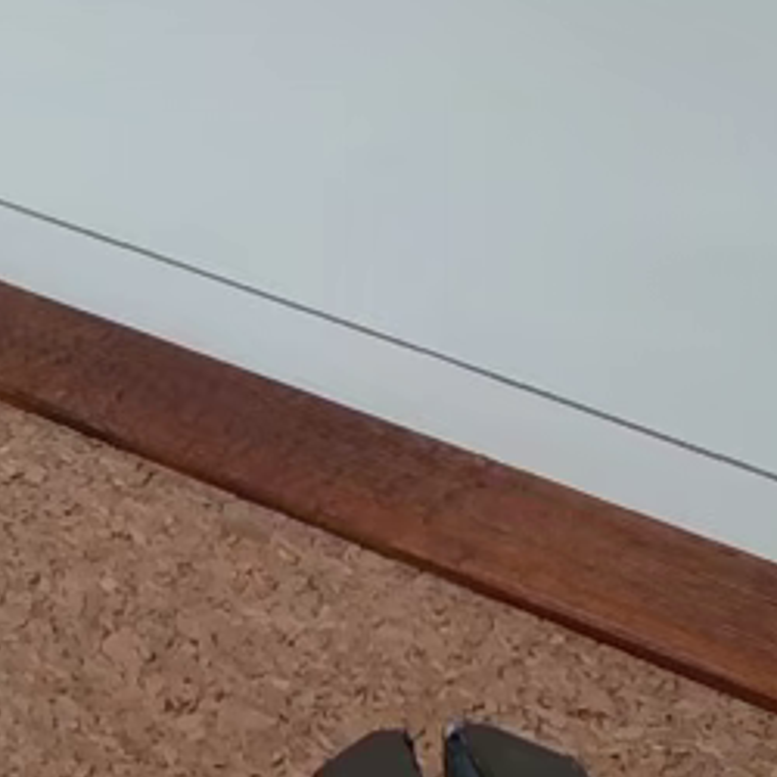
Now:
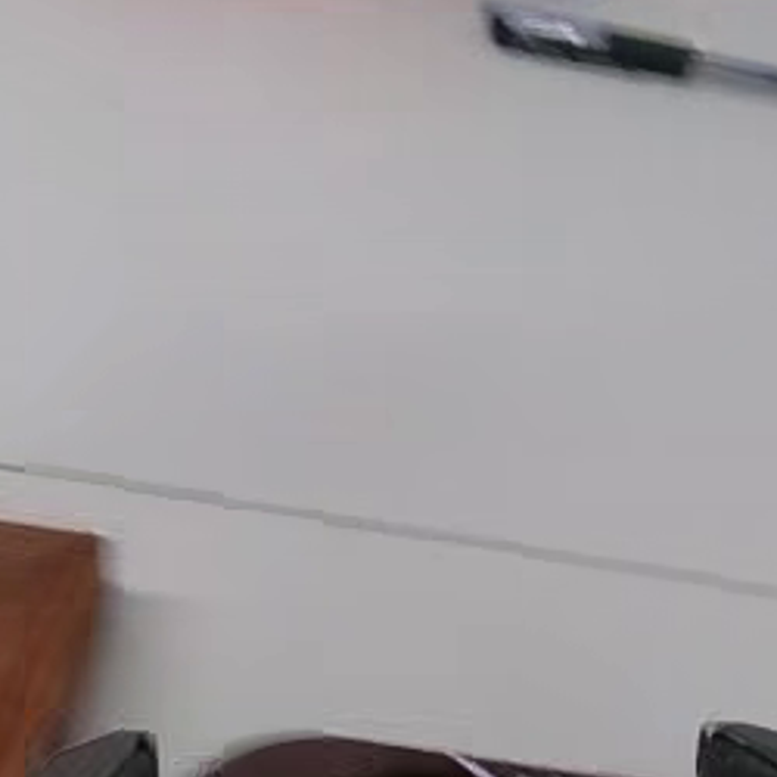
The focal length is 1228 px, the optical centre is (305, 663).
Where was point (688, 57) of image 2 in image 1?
out of view
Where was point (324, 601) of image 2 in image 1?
out of view
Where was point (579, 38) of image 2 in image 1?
out of view
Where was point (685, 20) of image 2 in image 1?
out of view
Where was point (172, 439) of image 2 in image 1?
out of view
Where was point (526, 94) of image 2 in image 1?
out of view
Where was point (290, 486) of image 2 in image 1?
out of view
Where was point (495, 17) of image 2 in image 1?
out of view
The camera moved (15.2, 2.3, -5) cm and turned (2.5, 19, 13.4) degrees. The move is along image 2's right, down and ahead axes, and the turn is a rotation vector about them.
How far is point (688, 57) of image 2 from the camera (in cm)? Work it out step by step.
In image 1: out of view, so can't triangulate
Depth ≈ 39.2 cm
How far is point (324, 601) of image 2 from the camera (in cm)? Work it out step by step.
In image 1: out of view, so can't triangulate
Depth ≈ 21.5 cm
